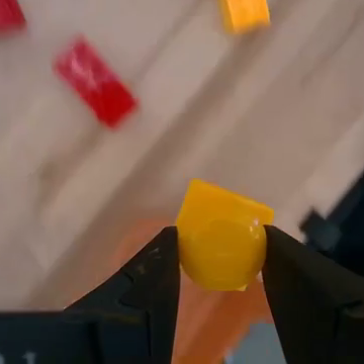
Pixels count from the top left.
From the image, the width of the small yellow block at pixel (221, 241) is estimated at 28 mm.
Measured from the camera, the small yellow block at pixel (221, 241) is 95 mm away.
